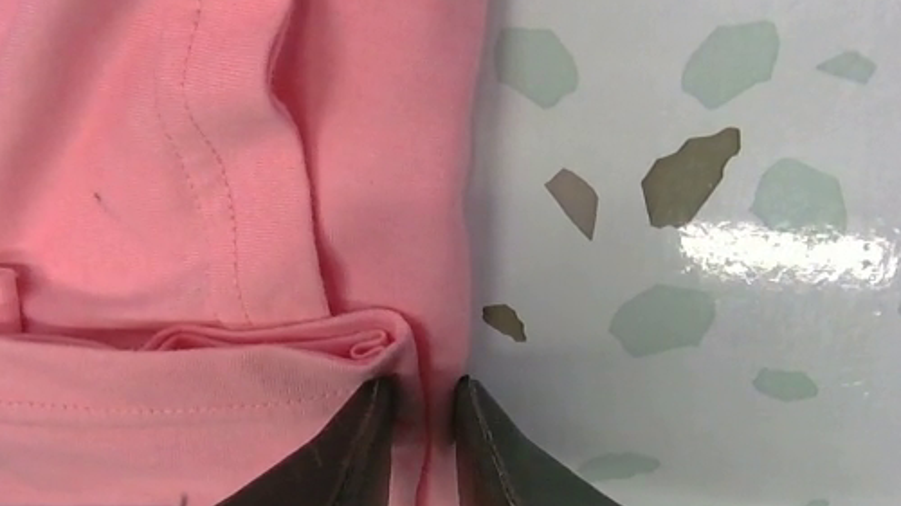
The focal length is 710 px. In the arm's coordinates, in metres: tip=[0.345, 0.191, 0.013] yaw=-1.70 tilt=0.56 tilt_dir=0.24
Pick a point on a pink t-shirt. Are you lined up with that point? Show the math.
Pink t-shirt: at (155, 103)
Where the gripper would land: (422, 397)
Offset right in the picture ≈ -0.048 m
Offset up in the picture ≈ 0.060 m
Picture right, in the arm's axes = (cos(yaw), sin(yaw)) = (cos(-1.70), sin(-1.70)) = (-0.129, -0.992)
Picture up, in the arm's axes = (-sin(yaw), cos(yaw)) = (0.992, -0.129)
Move = offset right · picture right + offset up · picture up = -0.048 · (-0.129, -0.992) + 0.060 · (0.992, -0.129) = (0.066, 0.040) m
Target = tip + move = (0.345, 0.191) + (0.066, 0.040) = (0.411, 0.231) m
Distance to move = √(0.066² + 0.040²) = 0.077 m
Lined up (within 0.02 m)? 0.077 ≥ 0.02, so no
